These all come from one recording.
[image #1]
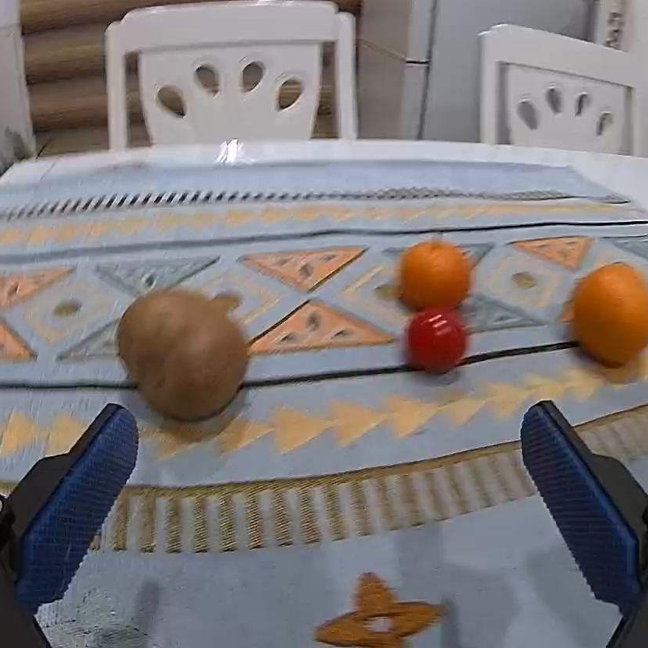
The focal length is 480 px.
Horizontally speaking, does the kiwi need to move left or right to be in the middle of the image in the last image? right
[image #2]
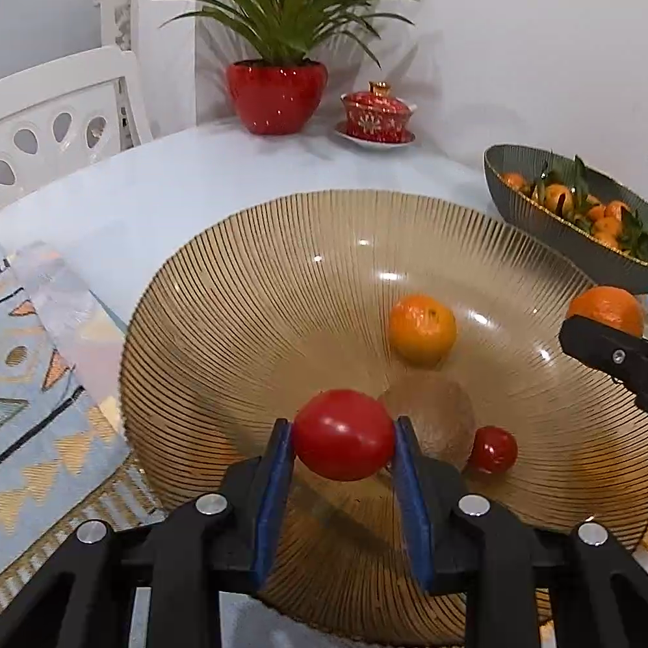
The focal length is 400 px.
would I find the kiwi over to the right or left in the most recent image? right
